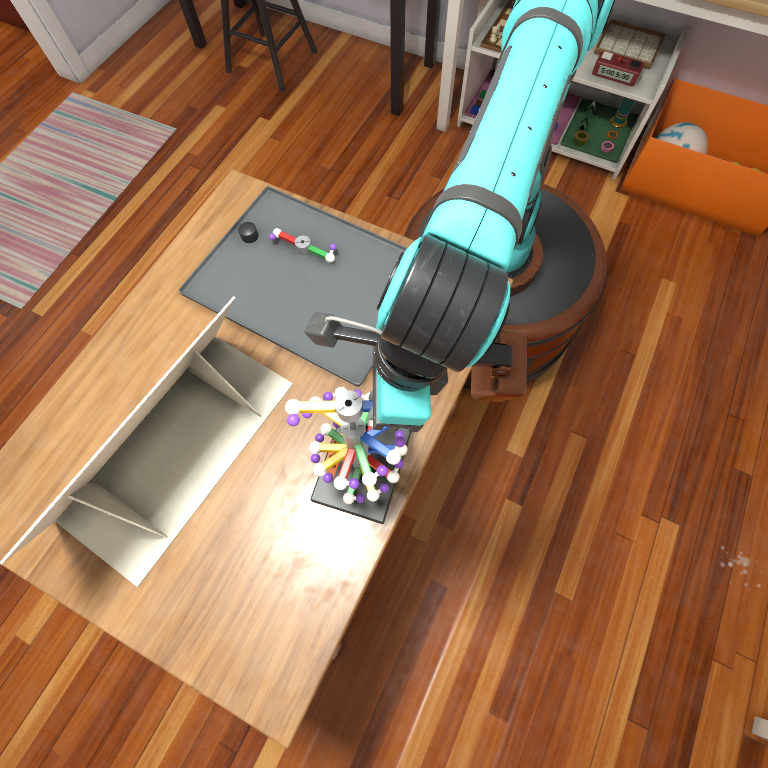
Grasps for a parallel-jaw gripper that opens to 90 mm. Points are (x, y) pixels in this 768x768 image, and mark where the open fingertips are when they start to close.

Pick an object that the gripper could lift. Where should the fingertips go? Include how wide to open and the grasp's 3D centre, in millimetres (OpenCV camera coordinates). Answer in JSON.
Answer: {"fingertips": [[237, 239], [262, 230]], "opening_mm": 56, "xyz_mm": [-287, -319, 1052]}

